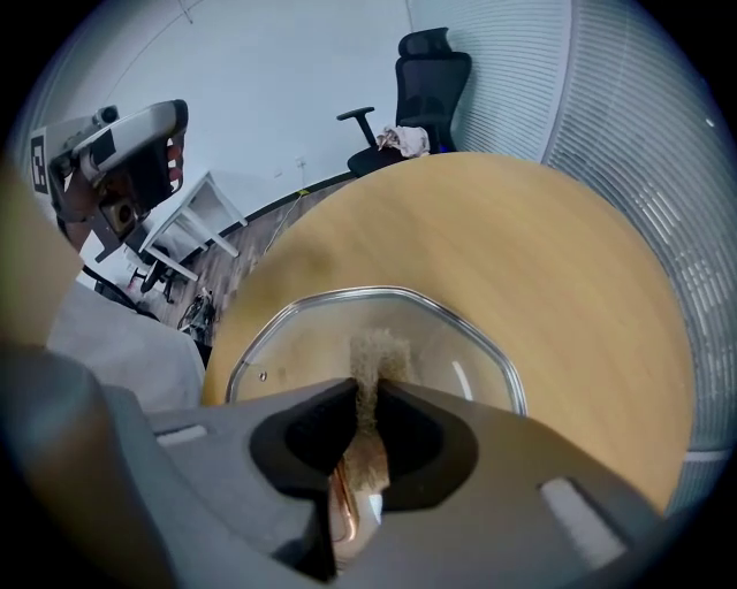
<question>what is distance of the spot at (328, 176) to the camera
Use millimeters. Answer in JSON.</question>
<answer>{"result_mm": 1592}</answer>
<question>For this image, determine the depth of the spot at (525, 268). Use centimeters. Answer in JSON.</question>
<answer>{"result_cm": 16.6}</answer>
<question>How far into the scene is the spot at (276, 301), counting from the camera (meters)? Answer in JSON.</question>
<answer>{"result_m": 0.208}</answer>
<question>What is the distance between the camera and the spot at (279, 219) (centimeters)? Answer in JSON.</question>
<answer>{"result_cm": 158.8}</answer>
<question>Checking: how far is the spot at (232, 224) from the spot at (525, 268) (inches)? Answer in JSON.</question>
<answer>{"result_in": 98.5}</answer>
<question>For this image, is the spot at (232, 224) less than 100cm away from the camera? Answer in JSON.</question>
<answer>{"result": false}</answer>
